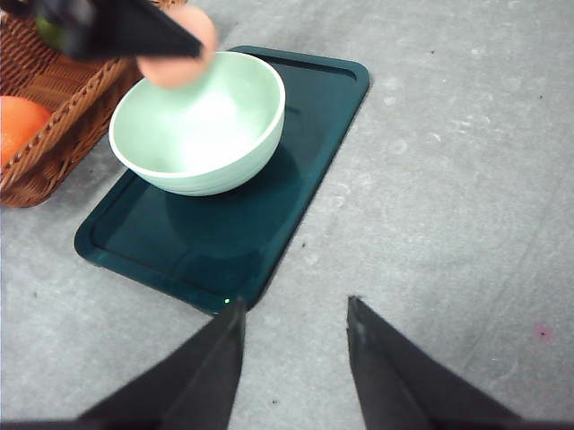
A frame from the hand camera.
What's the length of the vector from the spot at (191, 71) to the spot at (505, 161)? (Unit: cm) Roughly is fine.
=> Approximately 24 cm.
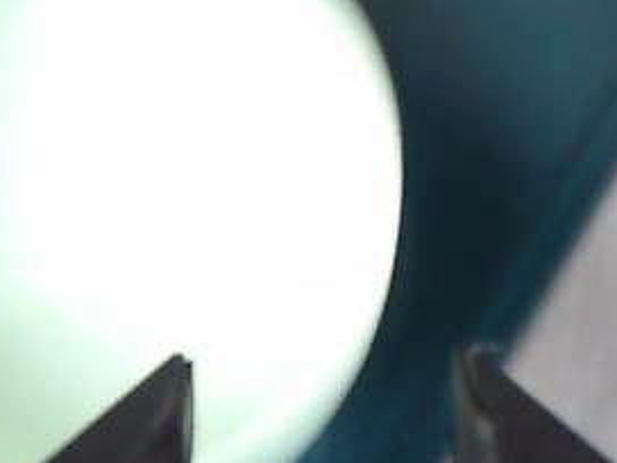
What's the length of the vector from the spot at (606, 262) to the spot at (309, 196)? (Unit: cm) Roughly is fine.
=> Approximately 8 cm.
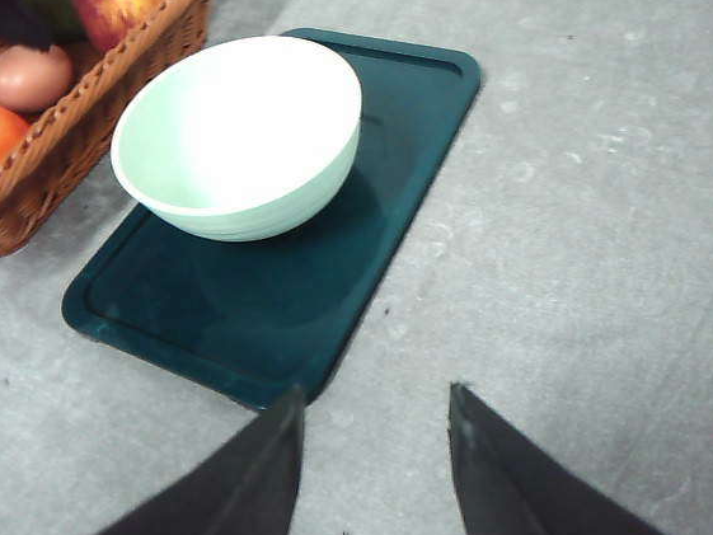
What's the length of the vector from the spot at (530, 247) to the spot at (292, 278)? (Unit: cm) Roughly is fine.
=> Approximately 13 cm.
